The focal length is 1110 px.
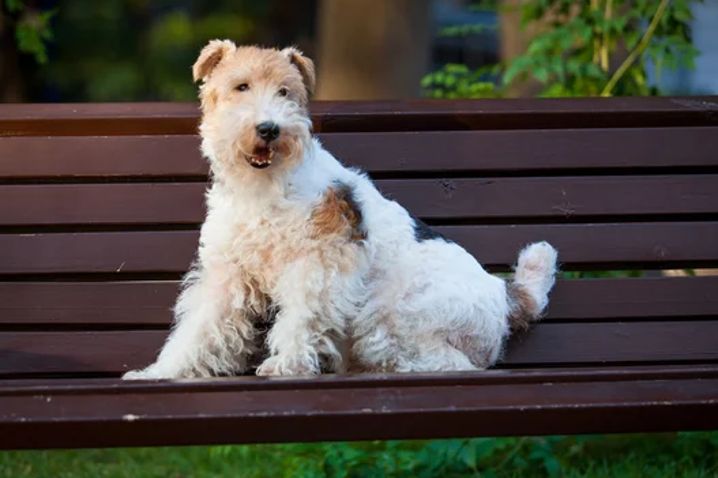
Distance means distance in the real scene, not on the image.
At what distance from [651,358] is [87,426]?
7.06ft

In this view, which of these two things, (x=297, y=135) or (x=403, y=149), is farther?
(x=403, y=149)

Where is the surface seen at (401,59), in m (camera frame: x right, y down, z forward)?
(0.32, -1.36, 8.34)

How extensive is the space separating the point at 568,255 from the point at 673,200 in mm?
454

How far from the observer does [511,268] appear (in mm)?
4170

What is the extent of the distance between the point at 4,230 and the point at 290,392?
1.72 m

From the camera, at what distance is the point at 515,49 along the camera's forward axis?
24.3ft

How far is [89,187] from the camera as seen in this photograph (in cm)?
410

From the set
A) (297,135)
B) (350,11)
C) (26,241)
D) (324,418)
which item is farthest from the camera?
(350,11)

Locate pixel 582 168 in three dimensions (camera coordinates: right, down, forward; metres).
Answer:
(0.84, -0.27, 4.17)

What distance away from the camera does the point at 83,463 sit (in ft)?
16.5

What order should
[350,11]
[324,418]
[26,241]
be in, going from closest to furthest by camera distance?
[324,418] < [26,241] < [350,11]

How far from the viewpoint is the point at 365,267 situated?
3620 millimetres

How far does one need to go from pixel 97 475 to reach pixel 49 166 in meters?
1.40

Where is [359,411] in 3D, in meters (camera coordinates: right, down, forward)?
(0.00, 0.43, 2.78)

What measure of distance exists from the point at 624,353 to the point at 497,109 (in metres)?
1.02

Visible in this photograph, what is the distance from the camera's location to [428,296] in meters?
3.66

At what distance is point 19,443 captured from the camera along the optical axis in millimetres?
2799

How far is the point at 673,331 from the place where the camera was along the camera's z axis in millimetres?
4048

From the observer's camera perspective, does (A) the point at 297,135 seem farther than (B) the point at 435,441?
No

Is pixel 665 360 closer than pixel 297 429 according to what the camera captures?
No

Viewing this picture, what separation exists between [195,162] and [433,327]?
3.75 ft

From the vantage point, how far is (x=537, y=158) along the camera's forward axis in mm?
4166
